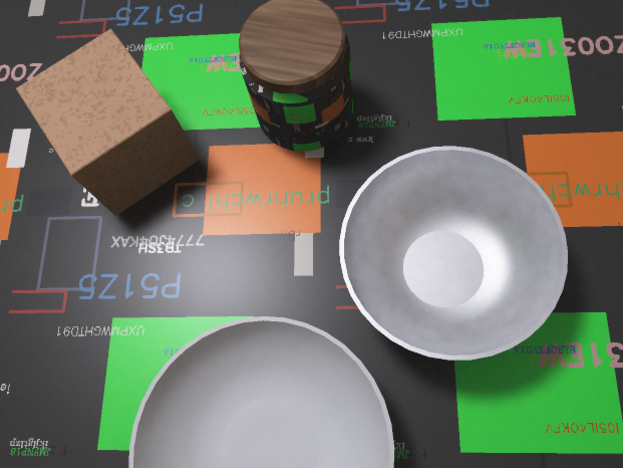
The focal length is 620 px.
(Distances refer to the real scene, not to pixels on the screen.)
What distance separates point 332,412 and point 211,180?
20.9 centimetres

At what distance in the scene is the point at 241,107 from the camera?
1.743 feet

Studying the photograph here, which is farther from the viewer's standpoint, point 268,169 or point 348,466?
point 268,169

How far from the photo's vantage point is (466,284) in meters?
0.459

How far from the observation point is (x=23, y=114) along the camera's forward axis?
1.802 feet

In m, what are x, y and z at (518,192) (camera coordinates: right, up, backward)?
(0.147, 0.030, -0.442)

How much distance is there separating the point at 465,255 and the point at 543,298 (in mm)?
70

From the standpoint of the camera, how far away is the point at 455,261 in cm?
46.5

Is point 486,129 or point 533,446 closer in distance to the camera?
point 533,446

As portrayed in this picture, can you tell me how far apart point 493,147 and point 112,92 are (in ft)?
0.971

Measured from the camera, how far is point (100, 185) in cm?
46.2

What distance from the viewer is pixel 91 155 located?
0.436m

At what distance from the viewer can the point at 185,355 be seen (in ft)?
1.385

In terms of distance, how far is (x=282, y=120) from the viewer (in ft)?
1.513

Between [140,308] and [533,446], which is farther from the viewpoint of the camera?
[140,308]

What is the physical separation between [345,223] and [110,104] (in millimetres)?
190

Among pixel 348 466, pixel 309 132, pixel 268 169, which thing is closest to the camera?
pixel 348 466

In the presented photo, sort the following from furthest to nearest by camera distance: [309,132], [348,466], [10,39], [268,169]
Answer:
[10,39], [268,169], [309,132], [348,466]

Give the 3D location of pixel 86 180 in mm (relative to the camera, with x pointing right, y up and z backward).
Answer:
(-162, 39, -447)

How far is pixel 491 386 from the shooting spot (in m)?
0.437

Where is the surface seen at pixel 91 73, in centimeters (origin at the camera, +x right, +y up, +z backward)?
(-16.2, 11.8, -45.9)

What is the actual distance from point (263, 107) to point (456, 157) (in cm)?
14.6

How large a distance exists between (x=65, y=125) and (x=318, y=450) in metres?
0.292
